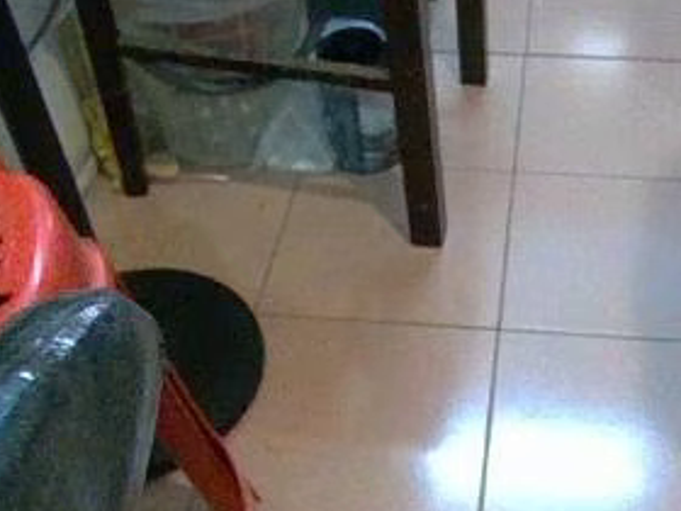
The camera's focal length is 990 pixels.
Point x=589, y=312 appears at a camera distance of 106 cm.
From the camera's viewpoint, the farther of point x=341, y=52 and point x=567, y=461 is point x=341, y=52.
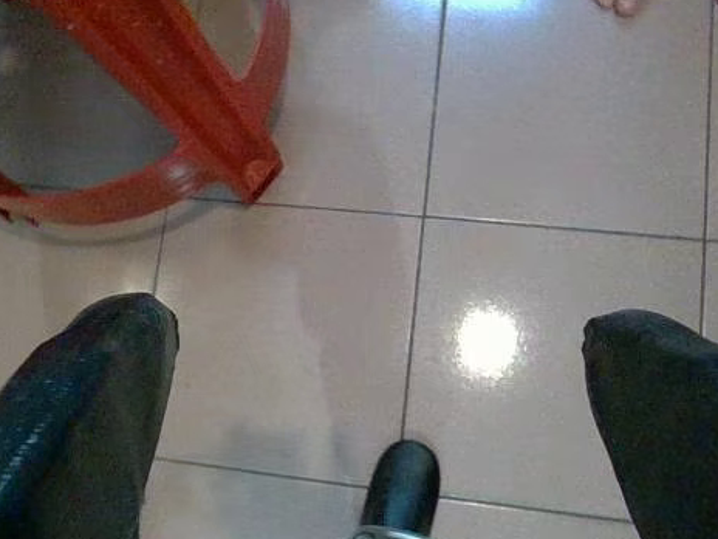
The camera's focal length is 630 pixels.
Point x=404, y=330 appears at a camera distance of 67 cm.
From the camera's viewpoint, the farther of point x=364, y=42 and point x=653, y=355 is point x=364, y=42.
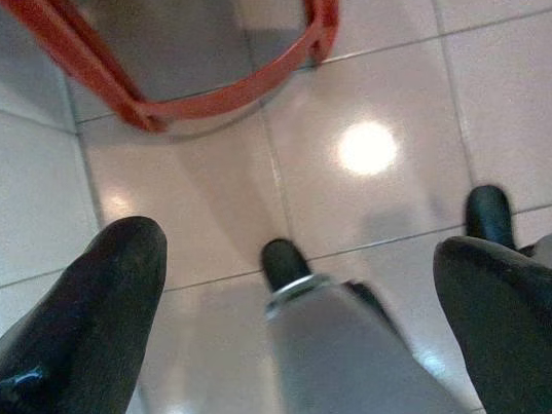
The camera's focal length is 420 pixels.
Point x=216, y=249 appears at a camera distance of 67 cm.
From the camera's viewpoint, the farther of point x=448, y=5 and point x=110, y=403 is point x=448, y=5.
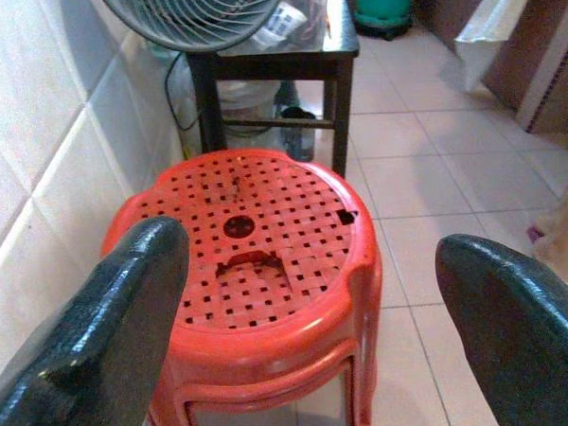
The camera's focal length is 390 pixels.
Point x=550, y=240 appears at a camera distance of 93 cm.
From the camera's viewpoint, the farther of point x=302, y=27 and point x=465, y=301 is point x=302, y=27.
